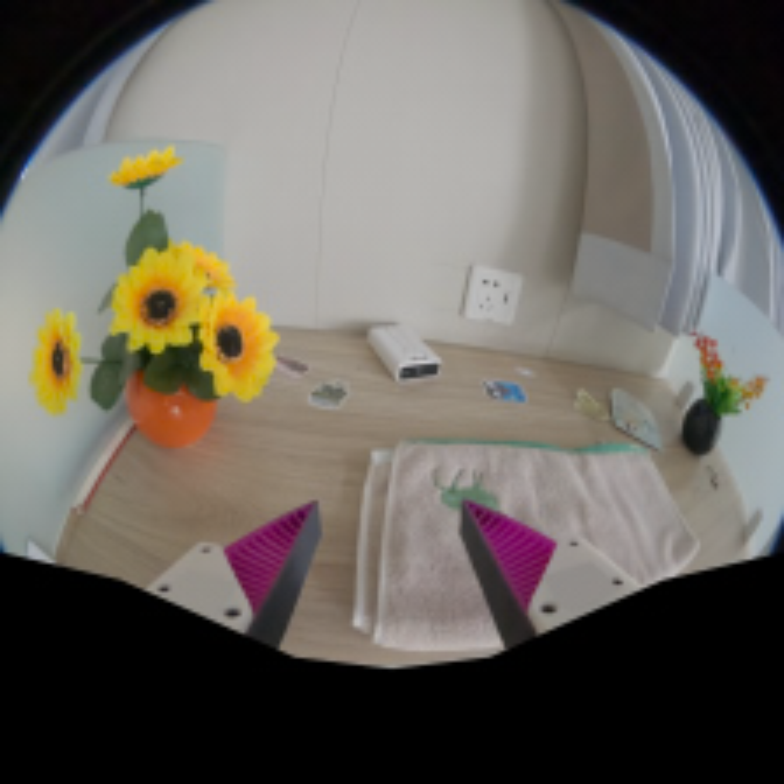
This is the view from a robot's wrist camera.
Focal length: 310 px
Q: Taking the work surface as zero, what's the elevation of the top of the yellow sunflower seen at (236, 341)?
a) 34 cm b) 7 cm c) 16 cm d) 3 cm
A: c
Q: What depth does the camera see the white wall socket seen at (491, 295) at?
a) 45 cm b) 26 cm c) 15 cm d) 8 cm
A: a
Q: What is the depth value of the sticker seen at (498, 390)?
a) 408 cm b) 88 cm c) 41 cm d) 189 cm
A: c
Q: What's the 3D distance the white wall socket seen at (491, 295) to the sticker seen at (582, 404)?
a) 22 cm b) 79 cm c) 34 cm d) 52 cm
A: a
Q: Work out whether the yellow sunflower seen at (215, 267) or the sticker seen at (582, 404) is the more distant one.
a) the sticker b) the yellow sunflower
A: a
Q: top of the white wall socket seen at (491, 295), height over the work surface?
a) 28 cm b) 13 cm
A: b
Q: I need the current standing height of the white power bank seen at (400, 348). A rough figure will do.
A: 3 cm
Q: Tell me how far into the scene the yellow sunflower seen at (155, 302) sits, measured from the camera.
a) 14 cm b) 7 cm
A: a
